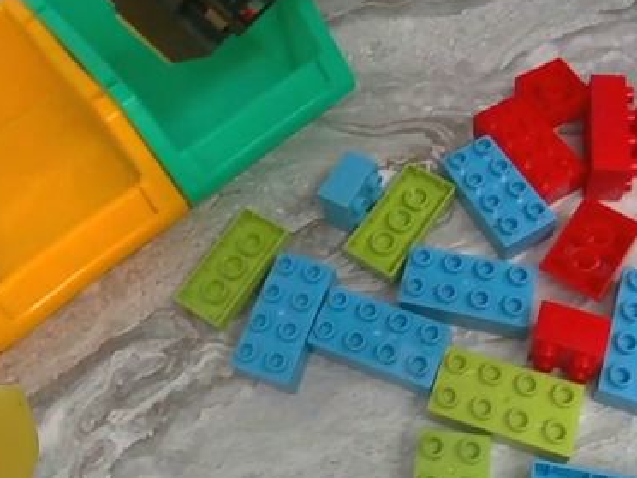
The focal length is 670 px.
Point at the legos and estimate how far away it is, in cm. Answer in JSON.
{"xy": [471, 286], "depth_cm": 33.0}
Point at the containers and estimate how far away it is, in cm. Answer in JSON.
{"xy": [254, 131], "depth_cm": 37.8}
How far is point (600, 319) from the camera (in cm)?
29.9
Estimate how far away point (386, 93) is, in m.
0.429
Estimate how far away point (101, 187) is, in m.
0.414
